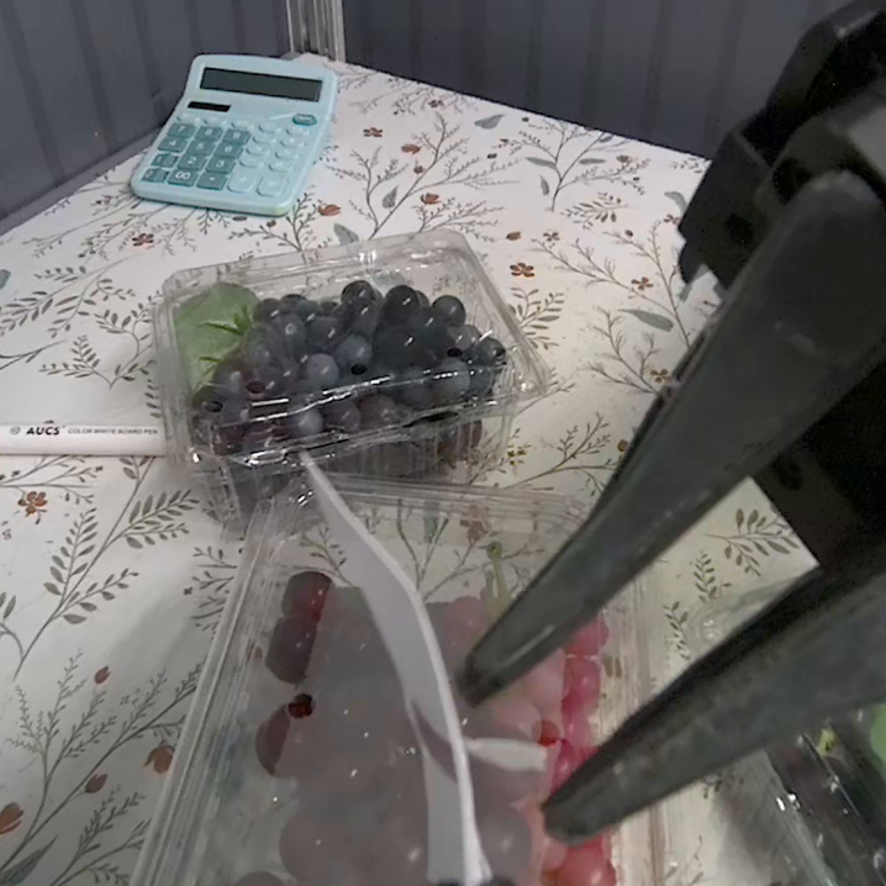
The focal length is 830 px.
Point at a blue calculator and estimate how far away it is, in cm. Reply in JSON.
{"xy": [240, 141], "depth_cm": 61.8}
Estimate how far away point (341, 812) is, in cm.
25.0
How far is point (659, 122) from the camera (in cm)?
72.9
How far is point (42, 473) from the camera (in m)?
0.42
